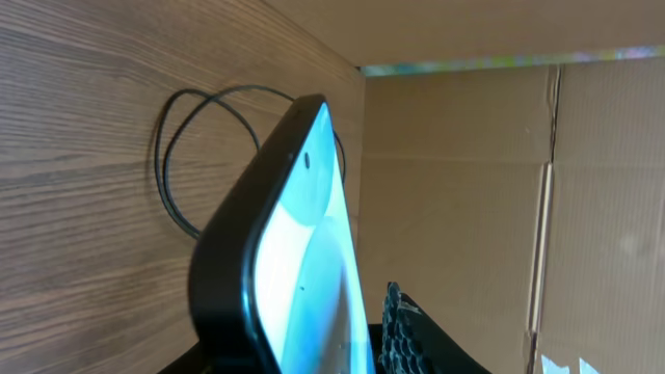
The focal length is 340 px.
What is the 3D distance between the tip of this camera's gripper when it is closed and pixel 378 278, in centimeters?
88.0

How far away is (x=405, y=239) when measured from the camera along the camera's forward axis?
0.904 m

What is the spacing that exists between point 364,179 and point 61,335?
744 millimetres

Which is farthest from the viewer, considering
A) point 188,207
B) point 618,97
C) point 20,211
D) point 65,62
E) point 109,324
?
point 618,97

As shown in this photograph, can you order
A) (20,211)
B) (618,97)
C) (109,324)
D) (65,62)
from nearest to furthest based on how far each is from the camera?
(20,211) < (65,62) < (109,324) < (618,97)

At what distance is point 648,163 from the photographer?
680 mm

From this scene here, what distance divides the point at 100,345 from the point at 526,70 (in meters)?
0.919

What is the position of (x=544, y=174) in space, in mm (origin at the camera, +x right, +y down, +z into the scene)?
(480, -31, 760)

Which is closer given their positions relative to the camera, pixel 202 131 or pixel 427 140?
pixel 202 131

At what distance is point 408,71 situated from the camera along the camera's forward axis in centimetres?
89.3

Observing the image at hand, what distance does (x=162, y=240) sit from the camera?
1.318ft

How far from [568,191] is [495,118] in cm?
22.8

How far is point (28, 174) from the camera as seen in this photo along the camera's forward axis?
284 millimetres

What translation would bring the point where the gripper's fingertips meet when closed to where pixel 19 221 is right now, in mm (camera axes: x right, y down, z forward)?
(-263, -5, 185)

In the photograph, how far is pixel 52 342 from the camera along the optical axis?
307mm

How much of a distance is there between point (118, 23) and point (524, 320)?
934mm

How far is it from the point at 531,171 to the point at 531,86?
0.196 metres

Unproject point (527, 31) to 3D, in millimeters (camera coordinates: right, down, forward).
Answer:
(352, -283, 606)

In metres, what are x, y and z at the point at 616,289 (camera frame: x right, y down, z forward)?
(0.601, 0.215, 0.708)

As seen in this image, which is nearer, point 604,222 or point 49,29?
point 49,29

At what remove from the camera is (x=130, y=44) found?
0.352 m

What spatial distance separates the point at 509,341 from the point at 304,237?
912 mm

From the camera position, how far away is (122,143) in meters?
0.352

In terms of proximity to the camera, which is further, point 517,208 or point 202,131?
point 517,208

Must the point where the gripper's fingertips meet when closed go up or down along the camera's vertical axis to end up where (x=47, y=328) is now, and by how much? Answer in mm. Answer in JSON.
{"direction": "down", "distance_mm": 94}

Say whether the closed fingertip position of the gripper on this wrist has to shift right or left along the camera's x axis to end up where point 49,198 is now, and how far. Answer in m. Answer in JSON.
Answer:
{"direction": "left", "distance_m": 0.252}

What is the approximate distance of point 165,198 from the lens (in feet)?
1.316
